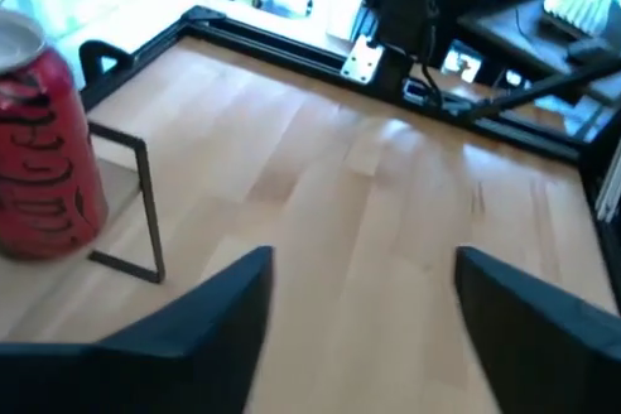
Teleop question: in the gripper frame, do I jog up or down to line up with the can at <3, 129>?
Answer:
Move the gripper up.
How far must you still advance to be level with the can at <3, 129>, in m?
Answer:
Still 0.065 meters.
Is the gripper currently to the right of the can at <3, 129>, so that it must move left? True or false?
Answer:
true
